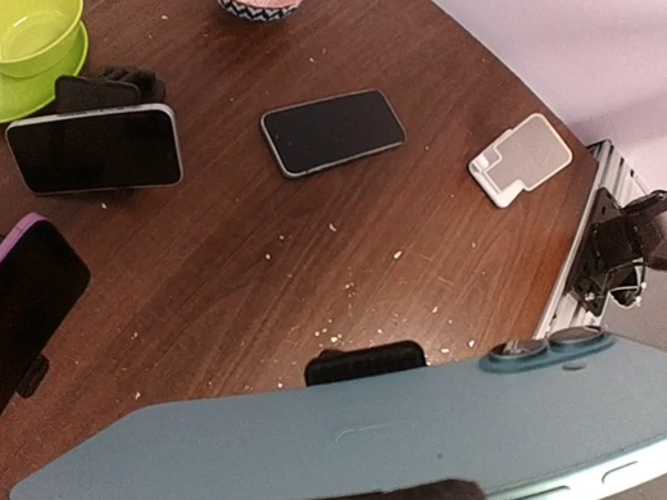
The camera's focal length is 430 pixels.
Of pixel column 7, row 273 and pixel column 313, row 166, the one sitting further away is pixel column 313, row 166.
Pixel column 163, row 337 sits 12.7in from the camera.
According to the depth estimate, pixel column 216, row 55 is 16.2in from the camera.
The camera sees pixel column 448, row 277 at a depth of 16.6in.
